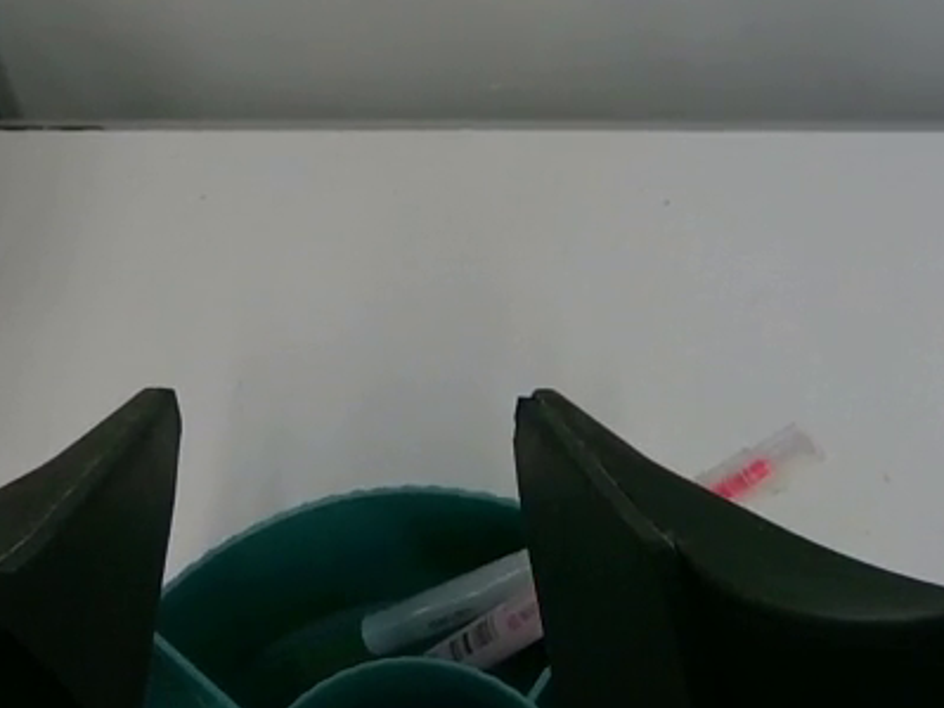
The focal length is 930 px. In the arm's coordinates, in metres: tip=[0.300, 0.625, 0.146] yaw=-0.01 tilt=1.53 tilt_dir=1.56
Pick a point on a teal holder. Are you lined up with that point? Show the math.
Teal holder: at (325, 555)
Where the gripper would land if it went straight down: (369, 611)
Offset right in the picture ~ -0.009 m
Offset up in the picture ~ 0.010 m
Picture right, in the arm's axes = (cos(yaw), sin(yaw)) = (cos(-0.01), sin(-0.01)) = (1.000, -0.010)
Picture up, in the arm's axes = (-sin(yaw), cos(yaw)) = (0.010, 1.000)
Move = offset right * picture right + offset up * picture up = -0.009 * (1.000, -0.010) + 0.010 * (0.010, 1.000) = (-0.009, 0.010) m
Target = tip + move = (0.300, 0.625) + (-0.009, 0.010) = (0.291, 0.635) m
Distance to move = sqrt((-0.009)**2 + 0.010**2) = 0.013 m
Lined up (within 0.02 m)? 0.013 < 0.02, so yes
